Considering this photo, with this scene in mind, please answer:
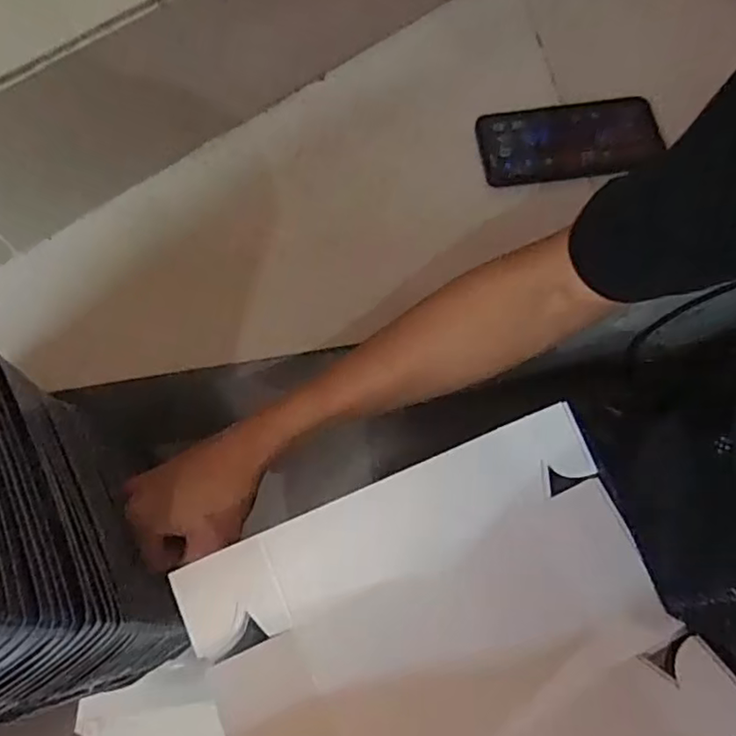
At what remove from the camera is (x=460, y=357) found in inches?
16.21

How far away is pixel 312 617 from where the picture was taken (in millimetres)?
363

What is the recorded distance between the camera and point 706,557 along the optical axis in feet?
1.32

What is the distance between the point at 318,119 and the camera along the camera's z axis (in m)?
0.58

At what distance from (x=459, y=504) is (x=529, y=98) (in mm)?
456

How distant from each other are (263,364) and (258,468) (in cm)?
11.8

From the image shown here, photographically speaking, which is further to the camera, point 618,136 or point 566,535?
point 618,136

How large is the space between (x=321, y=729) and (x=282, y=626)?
0.190 feet

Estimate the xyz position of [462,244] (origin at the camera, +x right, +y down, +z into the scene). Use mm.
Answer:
(84, -110, 543)

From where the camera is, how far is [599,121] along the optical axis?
54.4cm

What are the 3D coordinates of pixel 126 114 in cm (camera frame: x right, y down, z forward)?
(-20.6, -21.7, 52.0)

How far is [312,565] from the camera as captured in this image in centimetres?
37.2

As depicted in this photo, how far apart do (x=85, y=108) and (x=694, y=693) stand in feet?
2.00

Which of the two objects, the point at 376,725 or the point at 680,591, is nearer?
the point at 376,725

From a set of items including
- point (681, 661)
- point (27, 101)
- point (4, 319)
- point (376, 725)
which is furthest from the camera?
point (4, 319)

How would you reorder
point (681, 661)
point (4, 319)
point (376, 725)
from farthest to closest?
1. point (4, 319)
2. point (681, 661)
3. point (376, 725)

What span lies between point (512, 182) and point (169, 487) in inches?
14.99

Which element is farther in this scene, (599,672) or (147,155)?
(147,155)

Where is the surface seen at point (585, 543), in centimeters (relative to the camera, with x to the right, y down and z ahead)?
(14.7, 11.8, 41.0)

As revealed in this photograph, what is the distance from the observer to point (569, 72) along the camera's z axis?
24.85 inches

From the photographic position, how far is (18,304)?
0.54 m

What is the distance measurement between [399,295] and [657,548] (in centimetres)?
27.0

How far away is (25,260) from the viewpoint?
0.55 m
